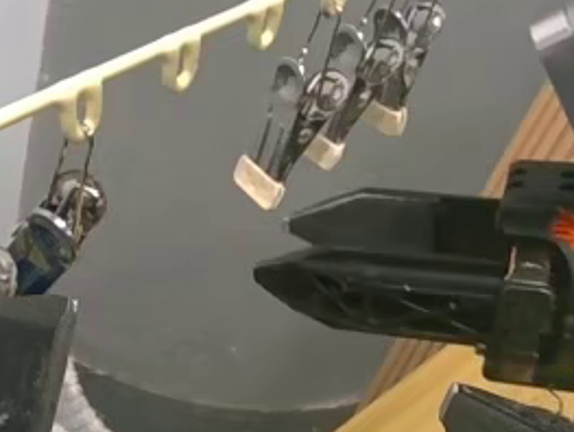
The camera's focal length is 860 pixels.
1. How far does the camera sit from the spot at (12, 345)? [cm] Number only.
7.6
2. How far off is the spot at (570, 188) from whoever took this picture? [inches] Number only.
10.0
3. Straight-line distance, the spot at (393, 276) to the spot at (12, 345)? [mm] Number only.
181
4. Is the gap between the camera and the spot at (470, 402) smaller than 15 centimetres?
yes
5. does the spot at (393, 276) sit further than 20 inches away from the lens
no
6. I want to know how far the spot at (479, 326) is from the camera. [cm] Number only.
24.4
